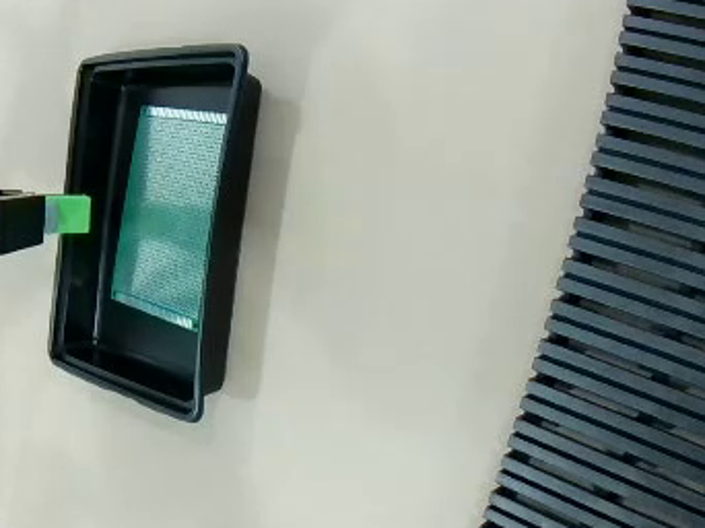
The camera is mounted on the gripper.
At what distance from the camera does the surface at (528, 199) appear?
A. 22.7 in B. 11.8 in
B
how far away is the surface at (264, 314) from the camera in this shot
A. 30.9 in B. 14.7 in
B
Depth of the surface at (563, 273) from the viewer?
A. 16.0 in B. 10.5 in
B
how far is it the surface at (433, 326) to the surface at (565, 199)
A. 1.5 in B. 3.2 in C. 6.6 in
B
